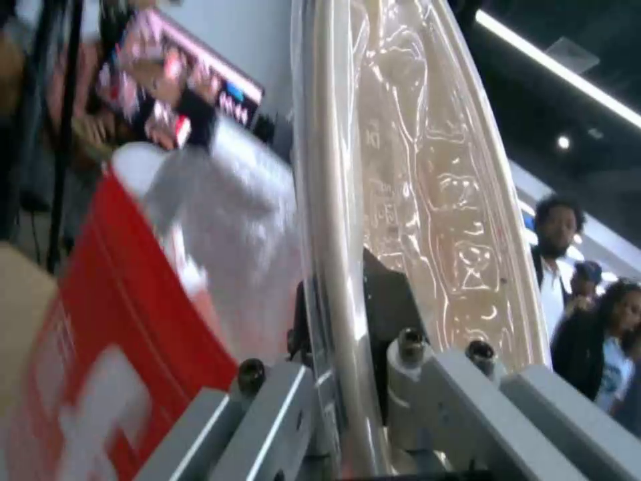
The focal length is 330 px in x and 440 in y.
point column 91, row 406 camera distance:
0.161 metres
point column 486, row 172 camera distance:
0.185 metres
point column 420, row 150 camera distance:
0.187 metres
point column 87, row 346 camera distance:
0.165 metres
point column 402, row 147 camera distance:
0.185 metres
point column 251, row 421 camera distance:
0.075 metres
